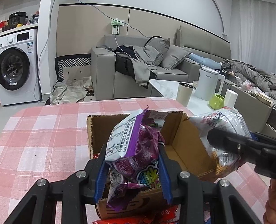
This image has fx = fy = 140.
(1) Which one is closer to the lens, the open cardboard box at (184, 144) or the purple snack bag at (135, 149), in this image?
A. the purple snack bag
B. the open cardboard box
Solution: A
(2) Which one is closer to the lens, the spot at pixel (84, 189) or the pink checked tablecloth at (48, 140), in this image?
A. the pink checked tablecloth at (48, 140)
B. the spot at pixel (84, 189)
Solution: B
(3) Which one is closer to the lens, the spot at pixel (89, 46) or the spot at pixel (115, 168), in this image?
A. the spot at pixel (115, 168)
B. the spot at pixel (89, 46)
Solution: A
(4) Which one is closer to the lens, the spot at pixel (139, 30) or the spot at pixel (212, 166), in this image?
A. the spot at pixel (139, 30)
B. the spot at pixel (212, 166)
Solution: B
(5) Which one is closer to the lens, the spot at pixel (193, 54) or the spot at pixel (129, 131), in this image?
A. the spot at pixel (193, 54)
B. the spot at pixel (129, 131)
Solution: B
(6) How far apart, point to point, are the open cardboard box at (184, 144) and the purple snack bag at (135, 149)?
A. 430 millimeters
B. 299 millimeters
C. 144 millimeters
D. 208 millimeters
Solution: B
